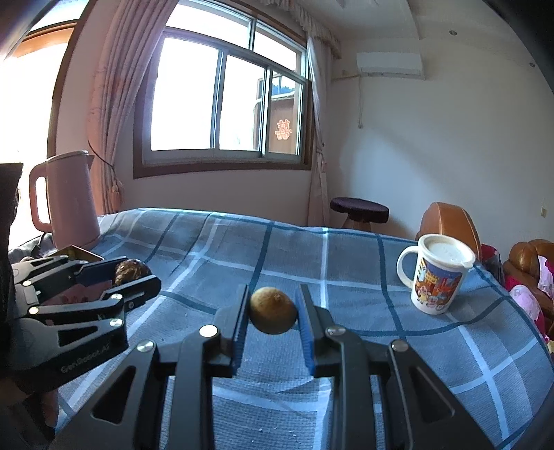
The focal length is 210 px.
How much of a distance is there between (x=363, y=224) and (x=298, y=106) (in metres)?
1.456

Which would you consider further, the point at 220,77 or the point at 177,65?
the point at 220,77

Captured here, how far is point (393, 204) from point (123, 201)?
2479 millimetres

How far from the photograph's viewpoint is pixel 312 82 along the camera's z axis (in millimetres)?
1841

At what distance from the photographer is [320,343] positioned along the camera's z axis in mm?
73

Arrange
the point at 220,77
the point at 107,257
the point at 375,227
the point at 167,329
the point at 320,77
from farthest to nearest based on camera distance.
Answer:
the point at 375,227, the point at 320,77, the point at 220,77, the point at 107,257, the point at 167,329

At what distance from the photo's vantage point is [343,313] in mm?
247

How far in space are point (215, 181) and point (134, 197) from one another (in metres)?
0.600

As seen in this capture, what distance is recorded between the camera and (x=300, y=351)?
0.191 meters

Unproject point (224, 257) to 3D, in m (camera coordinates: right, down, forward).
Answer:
(-0.078, 0.034, 0.355)

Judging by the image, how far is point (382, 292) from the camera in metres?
0.293

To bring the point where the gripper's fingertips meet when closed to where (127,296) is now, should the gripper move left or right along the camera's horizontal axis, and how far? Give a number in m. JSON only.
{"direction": "left", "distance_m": 0.101}

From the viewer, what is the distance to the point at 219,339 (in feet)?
0.248

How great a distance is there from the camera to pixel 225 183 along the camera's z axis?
153.5 centimetres

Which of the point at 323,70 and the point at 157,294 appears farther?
the point at 323,70

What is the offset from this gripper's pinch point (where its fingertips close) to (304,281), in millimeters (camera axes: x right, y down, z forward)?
(51, 32, 186)

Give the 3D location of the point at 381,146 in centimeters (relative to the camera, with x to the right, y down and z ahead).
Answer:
(125.8, -102.4, 200.0)

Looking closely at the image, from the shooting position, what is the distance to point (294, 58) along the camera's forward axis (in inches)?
72.12

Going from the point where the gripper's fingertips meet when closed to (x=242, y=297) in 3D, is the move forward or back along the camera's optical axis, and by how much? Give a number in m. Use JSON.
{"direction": "back", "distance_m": 0.024}

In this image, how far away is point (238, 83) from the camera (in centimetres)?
141.6

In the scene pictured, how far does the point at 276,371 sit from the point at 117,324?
145 millimetres

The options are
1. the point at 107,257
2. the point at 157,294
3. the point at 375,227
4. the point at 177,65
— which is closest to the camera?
the point at 157,294

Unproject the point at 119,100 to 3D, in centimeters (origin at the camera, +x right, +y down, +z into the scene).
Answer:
(-75.0, -67.8, 68.4)

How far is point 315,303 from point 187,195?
50.01 inches

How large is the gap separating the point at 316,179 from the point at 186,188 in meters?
1.557

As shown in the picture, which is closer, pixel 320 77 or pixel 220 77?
pixel 220 77

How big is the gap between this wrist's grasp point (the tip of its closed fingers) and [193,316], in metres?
0.150
